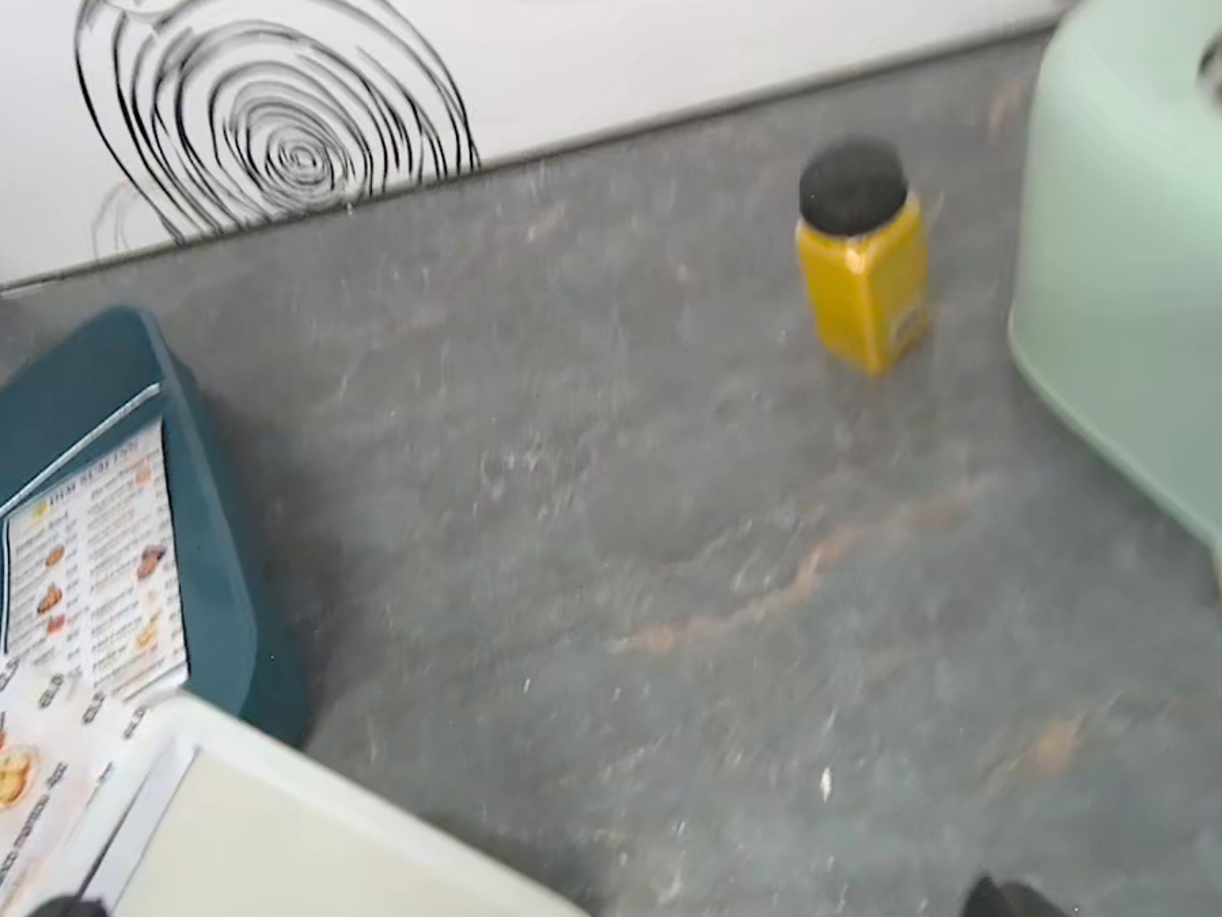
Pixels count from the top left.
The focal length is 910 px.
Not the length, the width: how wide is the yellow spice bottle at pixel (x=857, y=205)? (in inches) About 2.1 in.
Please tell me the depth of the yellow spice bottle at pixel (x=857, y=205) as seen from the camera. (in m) About 0.382 m.
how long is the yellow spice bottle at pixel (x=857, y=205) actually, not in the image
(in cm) About 10.8 cm.
